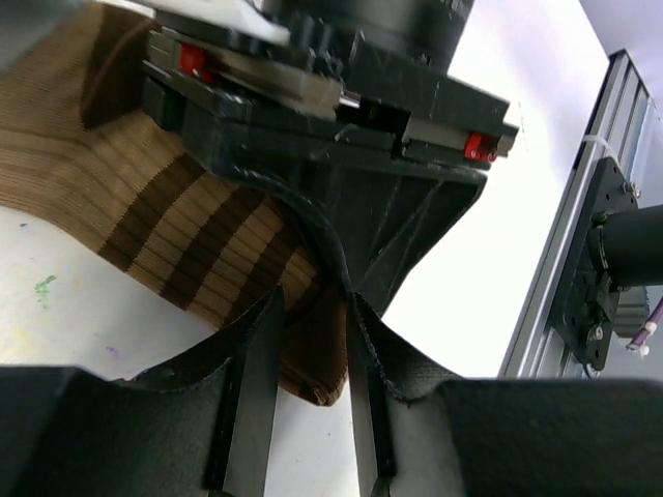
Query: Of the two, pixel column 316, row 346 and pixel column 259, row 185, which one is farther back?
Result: pixel column 316, row 346
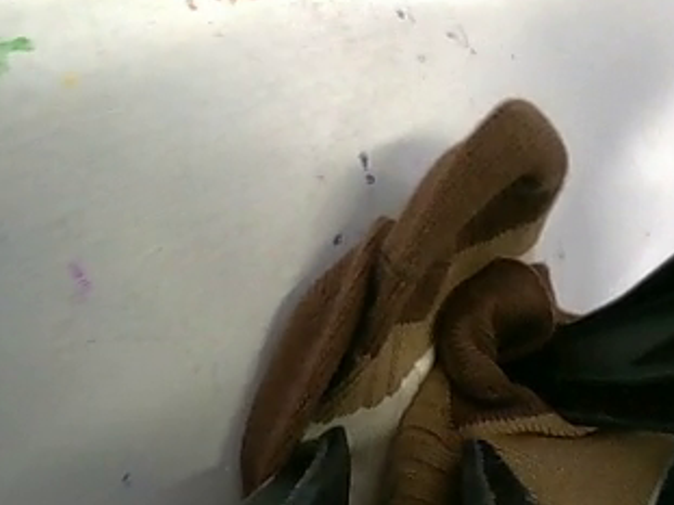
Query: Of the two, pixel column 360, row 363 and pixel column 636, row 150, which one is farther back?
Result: pixel column 636, row 150
